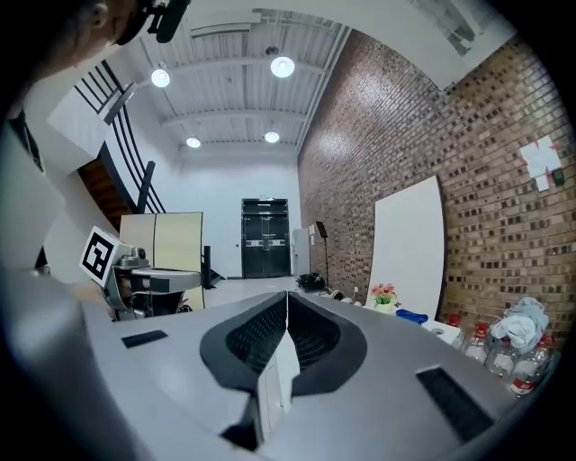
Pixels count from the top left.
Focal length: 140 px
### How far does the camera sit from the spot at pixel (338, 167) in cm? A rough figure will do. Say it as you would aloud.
Two hundred sixty-one centimetres

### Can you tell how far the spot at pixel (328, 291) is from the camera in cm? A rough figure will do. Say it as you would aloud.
Two hundred ninety-nine centimetres

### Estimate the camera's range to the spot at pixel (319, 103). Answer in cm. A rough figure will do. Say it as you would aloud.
Three hundred ten centimetres

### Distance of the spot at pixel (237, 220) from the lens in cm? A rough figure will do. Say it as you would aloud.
Five hundred eleven centimetres

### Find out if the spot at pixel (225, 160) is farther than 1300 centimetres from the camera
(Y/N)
N

